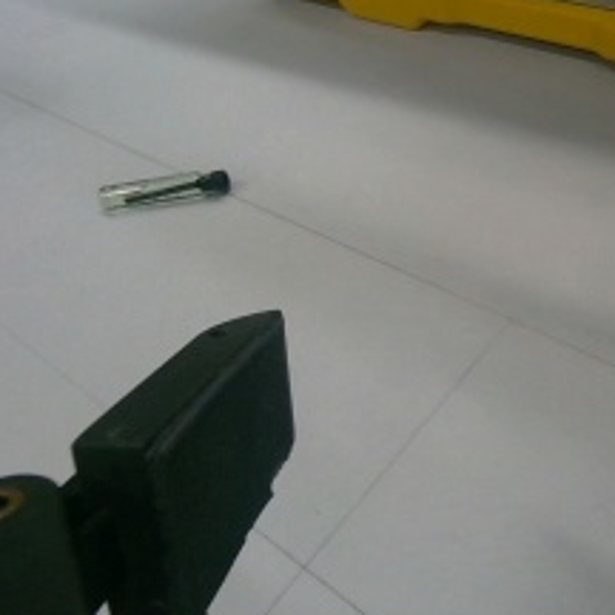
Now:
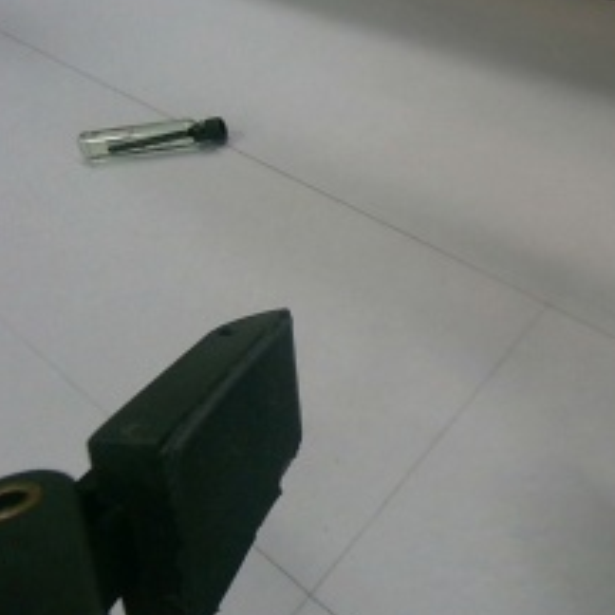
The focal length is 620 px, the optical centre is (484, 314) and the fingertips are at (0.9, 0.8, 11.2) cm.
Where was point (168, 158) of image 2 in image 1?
[177, 207]
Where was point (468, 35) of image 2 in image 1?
[444, 92]
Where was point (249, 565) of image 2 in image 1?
[238, 568]
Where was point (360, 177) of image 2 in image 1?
[348, 218]
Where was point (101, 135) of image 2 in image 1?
[118, 189]
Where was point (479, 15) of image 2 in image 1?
[454, 75]
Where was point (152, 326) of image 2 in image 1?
[164, 350]
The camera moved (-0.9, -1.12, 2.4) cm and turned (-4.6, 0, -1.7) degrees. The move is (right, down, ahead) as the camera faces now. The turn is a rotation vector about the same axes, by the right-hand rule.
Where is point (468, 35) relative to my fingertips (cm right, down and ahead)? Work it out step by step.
In image 1: (444, 92)
Lens distortion: small
Without the rotation = (444, 92) rotated by (4.6, 0, 1.7) degrees = (450, 33)
Disparity in x = 450 - 468 = -18 px
Pixels from centre = 450 - 484 = -34 px
Depth = (focal length × move right - pixels from centre × move ahead) / disparity = (620 × (-0.9) - (-34) × 2.4) / (-18) = (-558 - (-81.6)) / (-18) = -476.4 / (-18) = 26.5 cm
Right of the camera = (x - centre x) × depth / focal length = (468 - 484) × 26.5 / 620 = -0.7 cm
Down from the camera = (y - centre y) × depth / focal length = (35 - 314) × 26.5 / 620 = -11.9 cm
Offset = (right, down, depth) - fingertips = (-0.7, -11.9, 26.5) - (0.9, 0.8, 11.2) = (-1.6, -12.7, 15.3) cm
Would closing now pinch that exact spot? no
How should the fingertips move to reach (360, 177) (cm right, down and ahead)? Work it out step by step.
In image 1: (348, 218)
Lens distortion: small
Without the rotation = (348, 218) rotated by (4.6, 0, 1.7) degrees = (350, 162)
Disparity in y = 162 - 177 = -15 px
Pixels from centre = 162 - 314 = -152 px
Depth = (focal length × move down - pixels from centre × move ahead) / disparity = (620 × (-1.12) - (-152) × 2.4) / (-15) = (-694.4 - (-364.8)) / (-15) = -329.6 / (-15) = 22.0 cm
Right of the camera = (x - centre x) × depth / focal length = (360 - 484) × 22.0 / 620 = -4.4 cm
Down from the camera = (y - centre y) × depth / focal length = (177 - 314) × 22.0 / 620 = -4.9 cm
Offset = (right, down, depth) - fingertips = (-4.4, -4.9, 22.0) - (0.9, 0.8, 11.2) = (-5.3, -5.7, 10.8) cm
Would closing now pinch that exact spot? no
